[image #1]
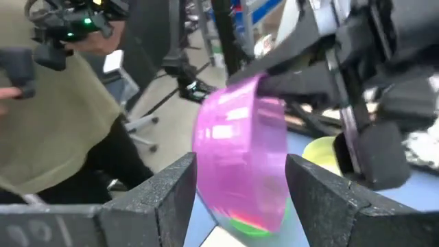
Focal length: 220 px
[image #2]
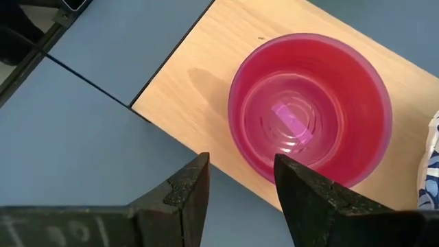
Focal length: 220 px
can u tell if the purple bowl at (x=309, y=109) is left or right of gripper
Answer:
right
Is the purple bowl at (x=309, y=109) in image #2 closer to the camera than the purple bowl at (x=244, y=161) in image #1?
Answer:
no
